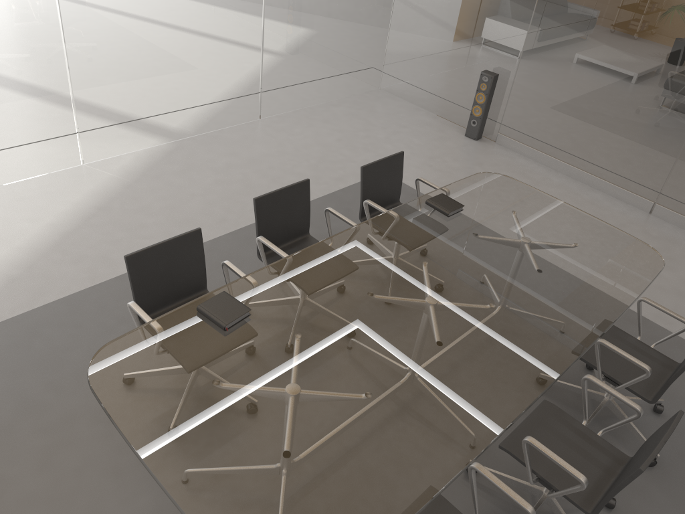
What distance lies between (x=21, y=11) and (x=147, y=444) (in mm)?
3459

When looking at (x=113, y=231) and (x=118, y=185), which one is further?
(x=118, y=185)

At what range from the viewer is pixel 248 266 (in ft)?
13.6

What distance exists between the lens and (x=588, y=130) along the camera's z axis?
18.4ft

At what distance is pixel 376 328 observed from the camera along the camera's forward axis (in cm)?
270

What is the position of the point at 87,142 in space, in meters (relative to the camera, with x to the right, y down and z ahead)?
(-2.11, -0.95, 4.92)

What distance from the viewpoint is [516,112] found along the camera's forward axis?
6083 mm

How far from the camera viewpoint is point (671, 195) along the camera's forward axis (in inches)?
208

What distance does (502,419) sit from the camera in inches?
92.8

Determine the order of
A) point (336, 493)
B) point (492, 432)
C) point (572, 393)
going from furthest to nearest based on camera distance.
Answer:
point (572, 393), point (492, 432), point (336, 493)

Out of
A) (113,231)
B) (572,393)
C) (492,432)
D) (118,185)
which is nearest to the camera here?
(492,432)

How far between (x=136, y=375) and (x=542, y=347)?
177 cm

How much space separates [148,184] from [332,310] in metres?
2.74

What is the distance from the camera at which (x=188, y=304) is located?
8.80 ft

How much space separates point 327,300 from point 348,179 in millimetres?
2672

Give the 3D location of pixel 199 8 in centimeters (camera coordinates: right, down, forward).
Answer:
(-122, -211, 504)

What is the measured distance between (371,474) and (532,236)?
1.96 m

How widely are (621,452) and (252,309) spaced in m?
1.78

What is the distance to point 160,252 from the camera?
292 centimetres

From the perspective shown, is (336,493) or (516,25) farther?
(516,25)

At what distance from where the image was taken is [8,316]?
3.49 meters

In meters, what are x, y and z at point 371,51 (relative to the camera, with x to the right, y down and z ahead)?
(0.34, -2.38, 6.85)

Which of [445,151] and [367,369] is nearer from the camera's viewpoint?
[367,369]
